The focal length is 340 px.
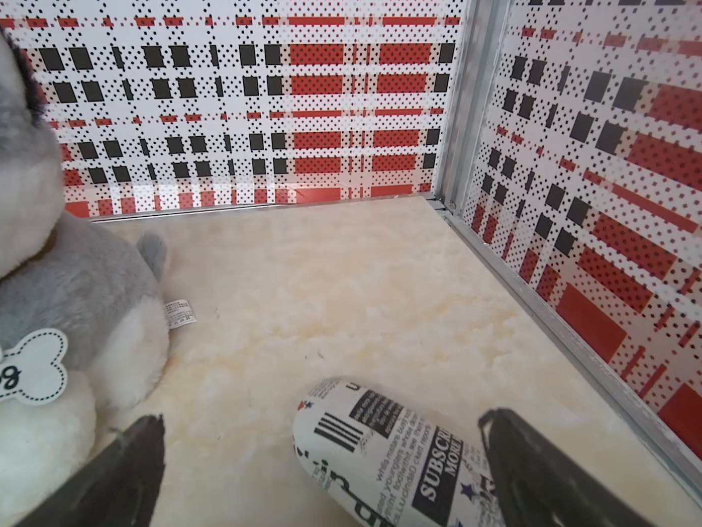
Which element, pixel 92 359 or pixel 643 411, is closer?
pixel 92 359

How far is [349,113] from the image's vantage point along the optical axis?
0.47m

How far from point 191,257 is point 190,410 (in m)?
0.18

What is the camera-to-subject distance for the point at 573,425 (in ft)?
0.80

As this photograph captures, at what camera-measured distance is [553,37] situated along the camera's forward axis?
357 mm

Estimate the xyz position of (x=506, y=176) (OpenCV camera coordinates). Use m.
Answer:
(0.199, -0.106, 0.453)

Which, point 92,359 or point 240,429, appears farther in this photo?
point 240,429

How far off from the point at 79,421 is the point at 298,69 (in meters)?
0.41

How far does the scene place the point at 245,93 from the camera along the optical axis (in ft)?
1.40

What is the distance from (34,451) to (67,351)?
47mm

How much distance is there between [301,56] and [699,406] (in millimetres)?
494

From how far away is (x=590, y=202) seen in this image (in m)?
0.35

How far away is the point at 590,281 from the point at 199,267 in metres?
0.40

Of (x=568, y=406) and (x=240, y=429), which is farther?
(x=568, y=406)

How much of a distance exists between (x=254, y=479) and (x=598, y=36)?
0.43 metres

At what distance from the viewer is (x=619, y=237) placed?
324 millimetres

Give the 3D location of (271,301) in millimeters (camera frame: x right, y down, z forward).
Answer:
(-76, 32, 312)

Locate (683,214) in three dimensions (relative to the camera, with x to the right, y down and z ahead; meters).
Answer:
(0.248, -0.035, 0.275)

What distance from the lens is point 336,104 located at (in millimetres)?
459

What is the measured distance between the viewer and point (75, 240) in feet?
0.59

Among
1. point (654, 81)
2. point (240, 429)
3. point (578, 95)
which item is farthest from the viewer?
point (578, 95)

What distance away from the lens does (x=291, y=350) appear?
271mm

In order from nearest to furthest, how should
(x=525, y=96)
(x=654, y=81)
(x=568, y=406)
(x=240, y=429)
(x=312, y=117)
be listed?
(x=240, y=429)
(x=568, y=406)
(x=654, y=81)
(x=525, y=96)
(x=312, y=117)
